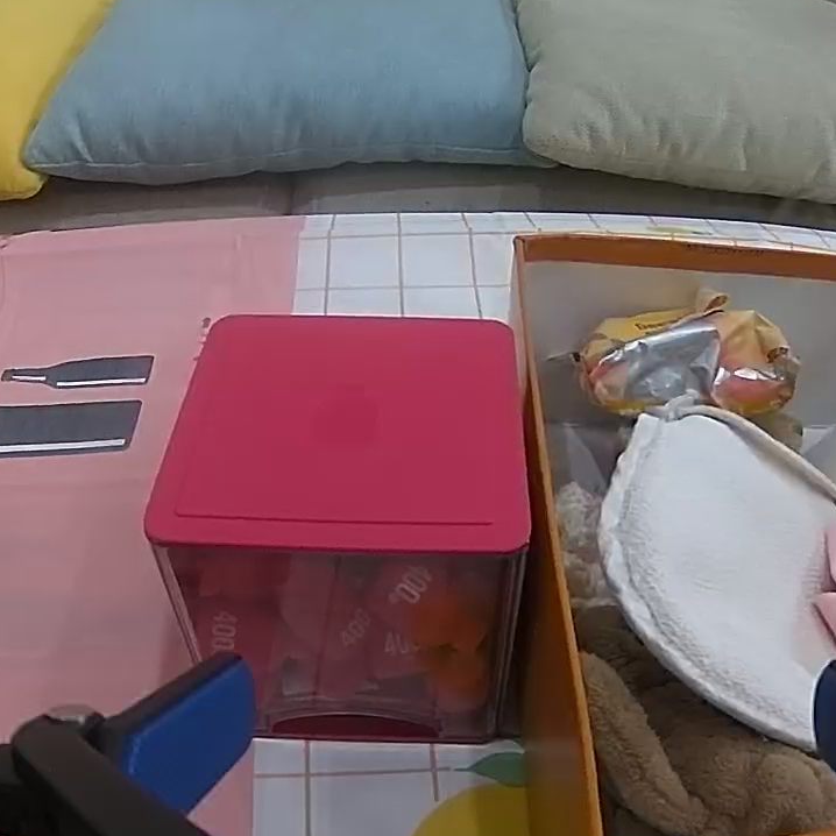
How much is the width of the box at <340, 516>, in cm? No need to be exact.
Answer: 12cm
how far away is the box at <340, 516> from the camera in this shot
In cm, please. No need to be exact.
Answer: 26cm.
